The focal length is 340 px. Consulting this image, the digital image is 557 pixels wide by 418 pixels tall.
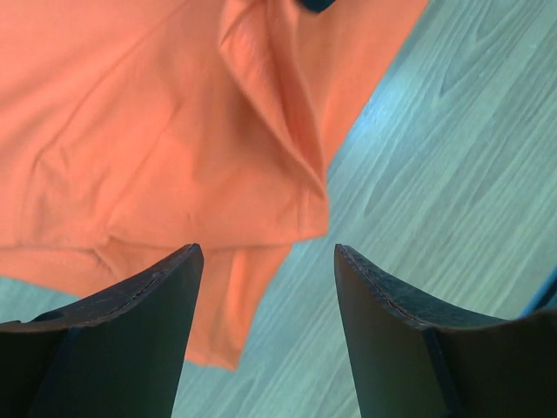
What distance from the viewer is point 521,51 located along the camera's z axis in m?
0.242

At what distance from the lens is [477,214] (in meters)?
0.264

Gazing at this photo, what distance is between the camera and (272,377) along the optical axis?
0.257 metres

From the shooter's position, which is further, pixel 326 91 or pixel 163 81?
pixel 326 91

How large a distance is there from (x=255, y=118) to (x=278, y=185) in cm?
4.3

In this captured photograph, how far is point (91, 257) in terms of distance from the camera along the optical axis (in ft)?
0.684

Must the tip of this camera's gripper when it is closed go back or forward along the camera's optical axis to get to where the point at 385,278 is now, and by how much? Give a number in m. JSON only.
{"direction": "back", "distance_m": 0.049}

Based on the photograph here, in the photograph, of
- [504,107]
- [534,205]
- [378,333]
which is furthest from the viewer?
[534,205]

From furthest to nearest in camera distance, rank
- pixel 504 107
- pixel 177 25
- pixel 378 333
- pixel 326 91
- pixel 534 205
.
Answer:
pixel 534 205, pixel 504 107, pixel 326 91, pixel 177 25, pixel 378 333

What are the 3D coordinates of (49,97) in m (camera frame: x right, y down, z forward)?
(-0.124, -0.063, 0.181)

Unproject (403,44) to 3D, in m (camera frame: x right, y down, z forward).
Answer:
(0.081, -0.112, 0.224)

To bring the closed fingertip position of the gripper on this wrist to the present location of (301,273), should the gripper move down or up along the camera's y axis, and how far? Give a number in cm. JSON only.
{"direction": "down", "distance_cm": 2.7}

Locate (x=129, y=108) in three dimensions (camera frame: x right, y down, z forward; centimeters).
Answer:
(-8.6, -6.0, 19.2)

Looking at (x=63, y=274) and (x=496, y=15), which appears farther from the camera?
(x=496, y=15)

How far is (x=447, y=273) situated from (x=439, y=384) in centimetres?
23.6

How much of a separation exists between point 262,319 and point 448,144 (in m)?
0.185

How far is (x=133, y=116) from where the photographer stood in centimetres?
19.4

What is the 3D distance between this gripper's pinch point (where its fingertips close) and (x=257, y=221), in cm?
7.3

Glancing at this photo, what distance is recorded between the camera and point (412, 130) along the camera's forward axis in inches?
9.38

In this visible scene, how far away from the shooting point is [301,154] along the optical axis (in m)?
0.207

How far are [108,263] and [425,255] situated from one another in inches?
8.85

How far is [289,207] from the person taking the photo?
0.729 ft

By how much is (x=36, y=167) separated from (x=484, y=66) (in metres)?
0.293

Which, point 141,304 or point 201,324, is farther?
point 201,324

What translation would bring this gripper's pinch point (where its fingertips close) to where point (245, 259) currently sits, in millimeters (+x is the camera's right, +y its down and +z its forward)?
(-18, 15, 82)

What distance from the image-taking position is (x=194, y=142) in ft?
0.674

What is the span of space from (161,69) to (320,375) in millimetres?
243
